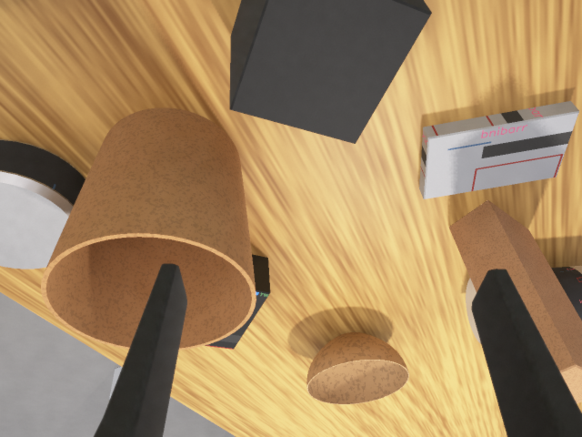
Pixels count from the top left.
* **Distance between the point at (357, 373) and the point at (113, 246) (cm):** 32.0 cm
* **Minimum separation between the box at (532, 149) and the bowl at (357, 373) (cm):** 17.1 cm
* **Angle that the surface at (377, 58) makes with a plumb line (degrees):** 90°
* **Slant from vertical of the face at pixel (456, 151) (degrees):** 90°
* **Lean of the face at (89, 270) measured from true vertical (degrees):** 4°
